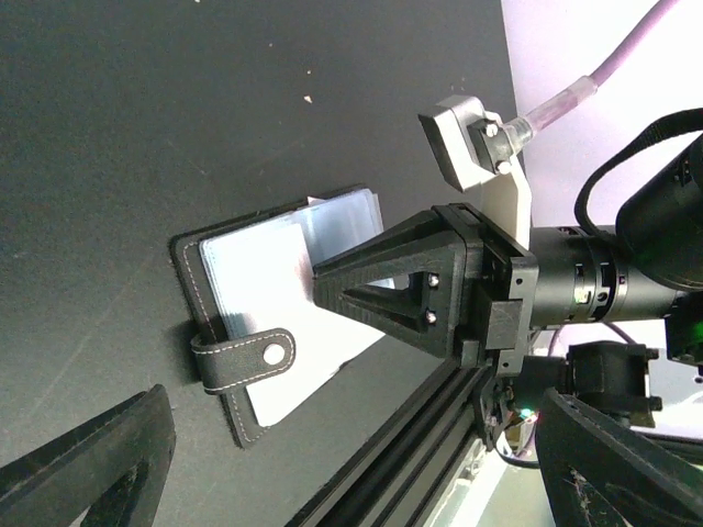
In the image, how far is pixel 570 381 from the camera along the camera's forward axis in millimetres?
446

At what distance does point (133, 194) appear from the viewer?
171mm

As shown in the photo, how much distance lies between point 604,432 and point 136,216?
0.170 m

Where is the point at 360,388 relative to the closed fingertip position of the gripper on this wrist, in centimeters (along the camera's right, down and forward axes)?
(0.5, 4.7, 19.0)

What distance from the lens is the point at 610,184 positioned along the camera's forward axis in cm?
66.5

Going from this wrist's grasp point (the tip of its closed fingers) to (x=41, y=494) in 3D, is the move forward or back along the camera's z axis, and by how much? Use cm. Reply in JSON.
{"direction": "back", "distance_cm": 3.8}

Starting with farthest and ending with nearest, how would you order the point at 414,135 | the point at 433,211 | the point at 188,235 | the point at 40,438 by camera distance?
the point at 414,135, the point at 433,211, the point at 188,235, the point at 40,438

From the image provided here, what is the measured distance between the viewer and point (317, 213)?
9.76 inches

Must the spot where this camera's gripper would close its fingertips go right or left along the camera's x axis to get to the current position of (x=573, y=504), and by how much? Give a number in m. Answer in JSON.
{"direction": "right", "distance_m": 0.041}

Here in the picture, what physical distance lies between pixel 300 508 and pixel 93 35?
24.1cm

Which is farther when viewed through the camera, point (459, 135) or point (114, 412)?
point (459, 135)

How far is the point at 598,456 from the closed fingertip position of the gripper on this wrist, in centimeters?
4.7

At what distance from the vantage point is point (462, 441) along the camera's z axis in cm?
41.1

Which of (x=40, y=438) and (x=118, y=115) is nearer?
(x=40, y=438)

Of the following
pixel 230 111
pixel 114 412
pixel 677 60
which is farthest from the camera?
pixel 677 60

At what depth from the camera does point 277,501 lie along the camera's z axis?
22.0 centimetres

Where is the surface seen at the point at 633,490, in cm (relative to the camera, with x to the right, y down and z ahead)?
(4.1, 3.3, 6.3)

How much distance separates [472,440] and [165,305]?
0.351 metres

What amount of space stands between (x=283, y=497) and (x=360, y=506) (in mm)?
77

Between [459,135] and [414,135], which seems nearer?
[459,135]

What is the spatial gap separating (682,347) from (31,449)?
303 mm

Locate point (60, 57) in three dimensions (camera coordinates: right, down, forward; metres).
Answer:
(-0.105, -0.075, 0.153)

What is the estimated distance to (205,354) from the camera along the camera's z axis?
175 mm

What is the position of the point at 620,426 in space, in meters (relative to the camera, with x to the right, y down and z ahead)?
(0.046, 0.028, 0.074)

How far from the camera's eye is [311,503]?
0.241 meters

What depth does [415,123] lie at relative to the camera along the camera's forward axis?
1.233 feet

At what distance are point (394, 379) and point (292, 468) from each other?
4.49 inches
